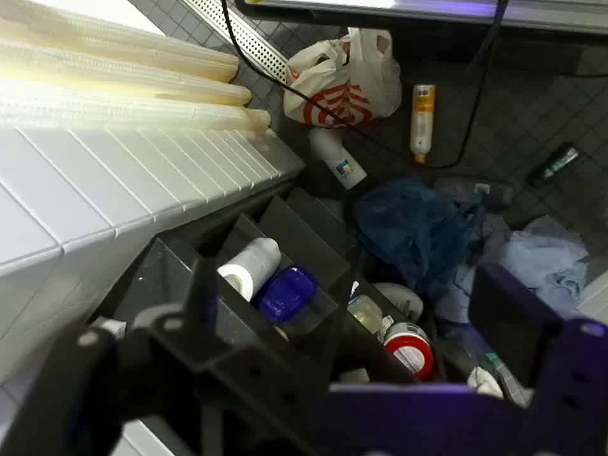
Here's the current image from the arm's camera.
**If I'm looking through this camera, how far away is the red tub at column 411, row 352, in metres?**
about 0.951 m

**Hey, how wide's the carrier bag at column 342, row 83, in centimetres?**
about 26.7 cm

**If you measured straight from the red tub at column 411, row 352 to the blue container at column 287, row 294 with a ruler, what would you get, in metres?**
about 0.323 m

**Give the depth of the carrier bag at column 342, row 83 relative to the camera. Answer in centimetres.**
about 113.2 cm

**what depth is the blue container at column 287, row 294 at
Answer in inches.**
about 32.3 in

